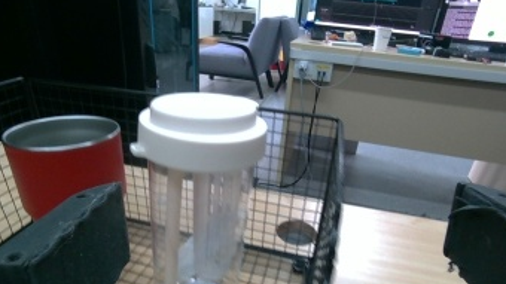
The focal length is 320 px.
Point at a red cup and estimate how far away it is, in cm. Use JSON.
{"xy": [63, 149], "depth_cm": 23.0}
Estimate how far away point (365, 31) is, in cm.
164.9
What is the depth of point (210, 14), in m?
4.567
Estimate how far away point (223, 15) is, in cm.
464.6
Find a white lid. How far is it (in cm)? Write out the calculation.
Pixel: (203, 130)
Opposite edges: (139, 132), (265, 132)
Apparent size = 265 - 139 = 126 px
Physical size ~ 8.1 cm
Distance from the camera = focal length * physical size / apparent size = 320 * 8.1 / 126 = 20.6 cm
